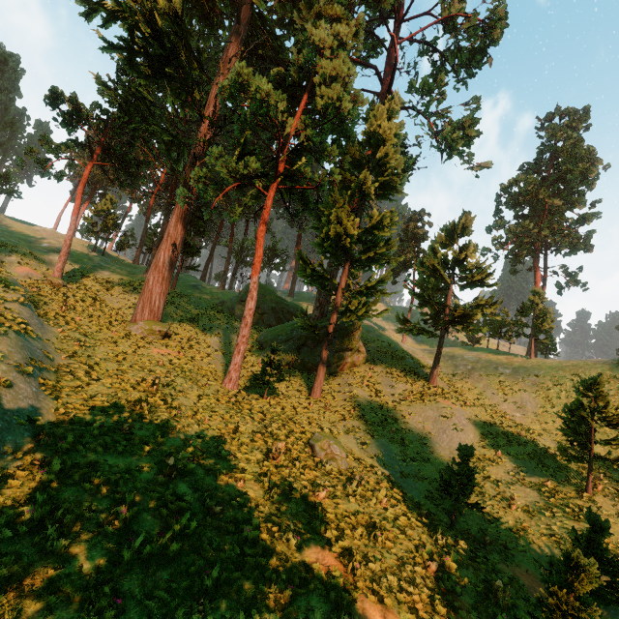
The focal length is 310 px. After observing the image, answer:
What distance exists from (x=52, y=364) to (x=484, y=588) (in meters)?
18.3

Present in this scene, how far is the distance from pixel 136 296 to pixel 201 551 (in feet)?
91.8

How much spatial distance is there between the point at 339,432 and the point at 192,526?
37.8 feet

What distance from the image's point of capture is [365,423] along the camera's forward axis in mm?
19469

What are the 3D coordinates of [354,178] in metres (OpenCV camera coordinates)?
(3.37, -9.83, 23.22)

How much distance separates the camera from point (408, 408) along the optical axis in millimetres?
22797

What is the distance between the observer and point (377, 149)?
2417cm

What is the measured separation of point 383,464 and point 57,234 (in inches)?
2083

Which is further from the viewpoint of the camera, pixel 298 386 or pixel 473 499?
pixel 298 386

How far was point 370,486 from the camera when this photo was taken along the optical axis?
1362 centimetres

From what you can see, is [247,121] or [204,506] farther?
[247,121]

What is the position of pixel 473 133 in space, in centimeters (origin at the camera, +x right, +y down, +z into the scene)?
(1441, -1543, 2720)

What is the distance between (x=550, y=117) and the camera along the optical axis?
2046 inches

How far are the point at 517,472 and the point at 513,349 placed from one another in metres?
71.1

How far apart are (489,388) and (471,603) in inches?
1044

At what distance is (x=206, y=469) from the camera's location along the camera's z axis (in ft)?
36.2

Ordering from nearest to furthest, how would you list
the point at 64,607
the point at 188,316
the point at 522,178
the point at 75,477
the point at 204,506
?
the point at 64,607
the point at 75,477
the point at 204,506
the point at 188,316
the point at 522,178

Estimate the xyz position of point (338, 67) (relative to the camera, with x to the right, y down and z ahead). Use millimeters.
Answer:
(2022, -16610, 21219)

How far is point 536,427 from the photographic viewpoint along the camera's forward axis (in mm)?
26625

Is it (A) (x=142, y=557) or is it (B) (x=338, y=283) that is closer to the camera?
(A) (x=142, y=557)

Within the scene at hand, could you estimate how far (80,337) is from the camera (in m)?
17.2

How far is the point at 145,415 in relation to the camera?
1205 cm

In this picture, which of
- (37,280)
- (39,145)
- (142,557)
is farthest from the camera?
(39,145)
